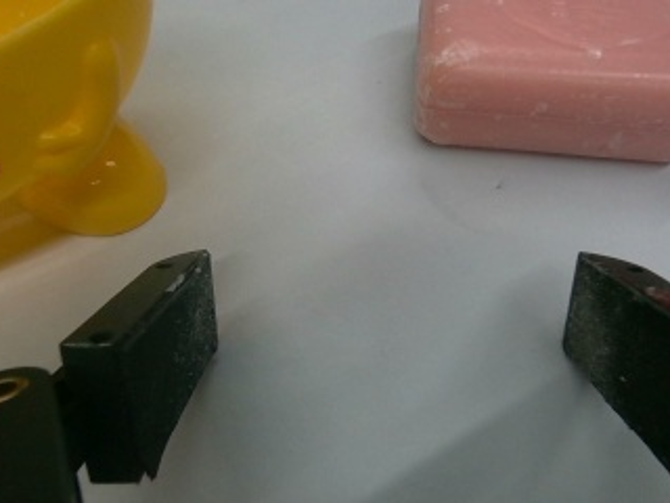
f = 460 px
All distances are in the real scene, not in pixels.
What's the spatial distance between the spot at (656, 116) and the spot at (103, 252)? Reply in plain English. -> Close to 137 millimetres.
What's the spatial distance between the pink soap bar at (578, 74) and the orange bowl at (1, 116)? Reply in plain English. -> Close to 114 millimetres.
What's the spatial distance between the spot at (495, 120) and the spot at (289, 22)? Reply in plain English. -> Close to 84 millimetres.
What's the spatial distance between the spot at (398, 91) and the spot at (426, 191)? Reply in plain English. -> Close to 38 millimetres.
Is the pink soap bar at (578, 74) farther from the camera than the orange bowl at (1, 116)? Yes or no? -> Yes.
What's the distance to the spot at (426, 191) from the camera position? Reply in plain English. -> Close to 120 millimetres.
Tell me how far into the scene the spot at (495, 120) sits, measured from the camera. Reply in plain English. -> The spot at (495, 120) sits about 111 millimetres away.
